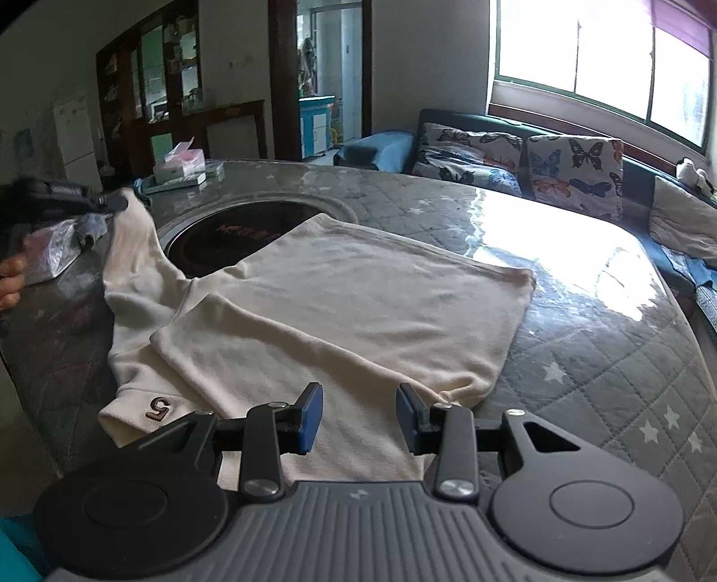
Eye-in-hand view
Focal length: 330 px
Prompt: Looking at this photo, what's the depth of pixel (233, 252)? Use inches. Tell me briefly.
Response: 15.3 inches, roughly.

Prompt: I'm trying to tell which is farther from the camera, the dark round hob near (233, 237) or the pink tissue box near (185, 160). Answer in a sentence.
Response: The pink tissue box lies farther out.

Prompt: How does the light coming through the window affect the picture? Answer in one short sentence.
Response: The window is overexposed and casts a bright glare on the tabletop.

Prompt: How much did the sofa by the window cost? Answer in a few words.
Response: Can't tell from the photo.

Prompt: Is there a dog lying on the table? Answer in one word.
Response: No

